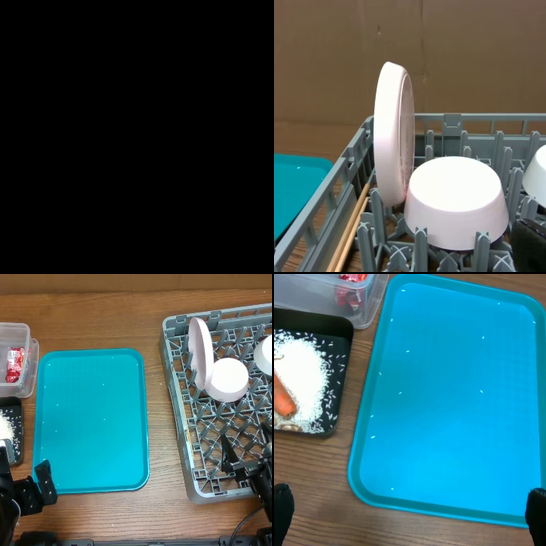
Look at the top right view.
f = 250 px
The upright plate seen at (394, 133) has a depth from the camera of 25.1 centimetres.
